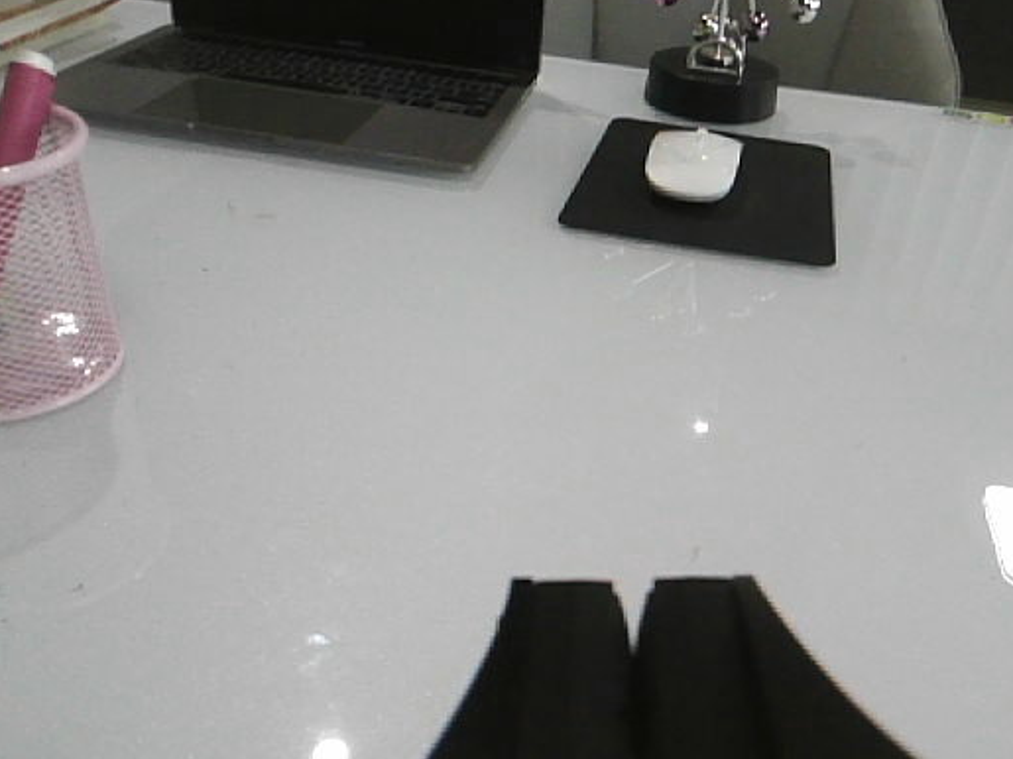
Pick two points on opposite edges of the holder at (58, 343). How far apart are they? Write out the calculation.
Real size ≈ 11.4 cm
Edge pixels: (59, 107), (59, 406)
Apparent size = 406 − 107 = 299 px
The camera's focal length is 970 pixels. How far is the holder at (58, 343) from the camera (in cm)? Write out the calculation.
Depth = focal length × real size ÷ apparent size = 970 × 11.4 ÷ 299 = 37.0 cm
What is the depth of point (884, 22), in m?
0.916
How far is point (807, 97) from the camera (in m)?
0.826
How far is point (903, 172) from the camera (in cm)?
69.8
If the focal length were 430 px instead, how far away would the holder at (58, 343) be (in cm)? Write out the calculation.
Depth = focal length × real size ÷ apparent size = 430 × 11.4 ÷ 299 = 16.4 cm
